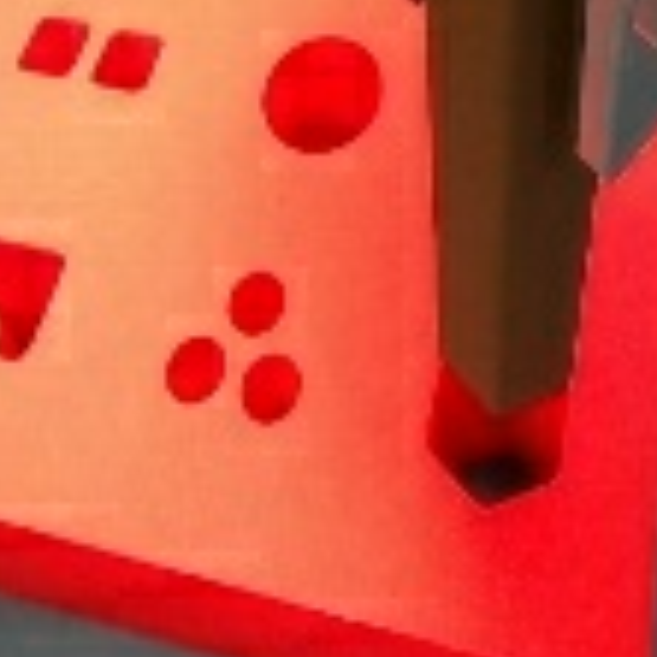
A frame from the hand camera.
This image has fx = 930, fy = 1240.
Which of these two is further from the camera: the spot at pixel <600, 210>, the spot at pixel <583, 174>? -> spot at pixel <600, 210>
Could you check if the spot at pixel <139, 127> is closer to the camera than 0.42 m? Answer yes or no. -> Yes
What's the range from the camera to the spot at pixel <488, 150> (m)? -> 0.143
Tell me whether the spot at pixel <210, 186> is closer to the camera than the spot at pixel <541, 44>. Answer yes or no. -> No
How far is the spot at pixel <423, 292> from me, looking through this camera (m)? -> 0.242
